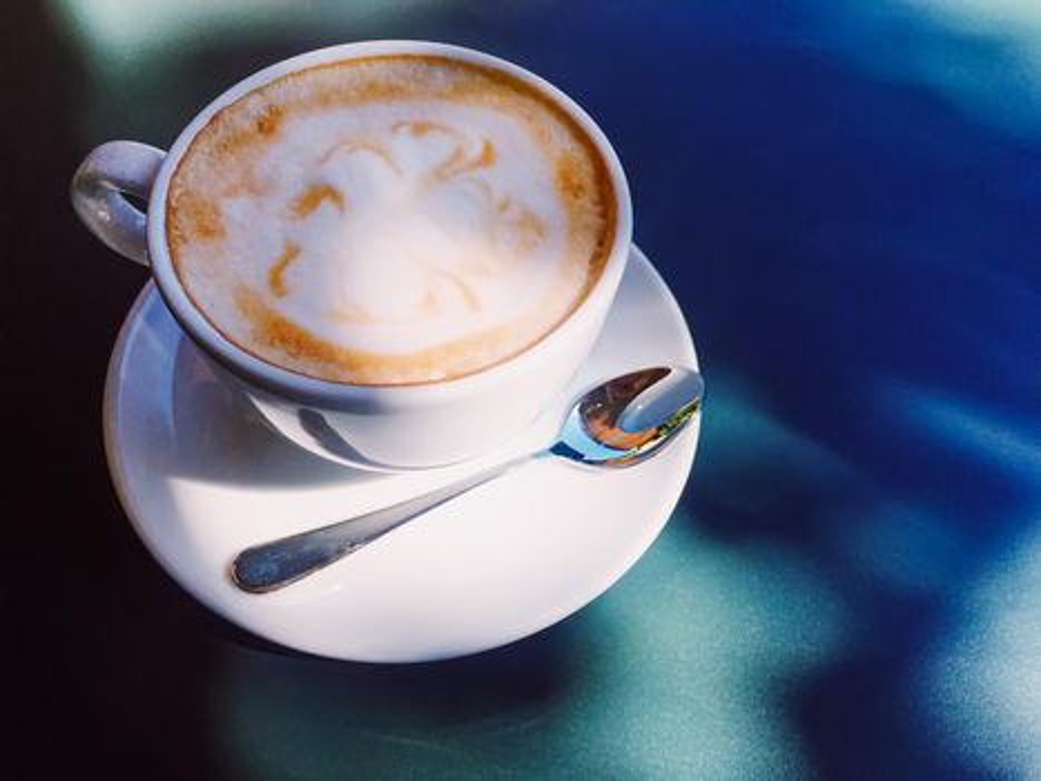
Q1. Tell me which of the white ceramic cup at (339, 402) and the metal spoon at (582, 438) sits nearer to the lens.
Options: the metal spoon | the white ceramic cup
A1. the white ceramic cup

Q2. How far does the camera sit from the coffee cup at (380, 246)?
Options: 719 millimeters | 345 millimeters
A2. 345 millimeters

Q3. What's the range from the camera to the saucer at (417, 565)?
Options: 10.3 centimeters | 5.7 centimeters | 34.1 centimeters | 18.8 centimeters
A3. 34.1 centimeters

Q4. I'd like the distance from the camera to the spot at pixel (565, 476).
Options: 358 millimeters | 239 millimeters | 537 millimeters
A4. 358 millimeters

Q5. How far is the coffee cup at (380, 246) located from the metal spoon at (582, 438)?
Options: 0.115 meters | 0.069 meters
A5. 0.069 meters

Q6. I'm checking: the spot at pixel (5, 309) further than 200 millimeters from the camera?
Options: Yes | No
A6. Yes

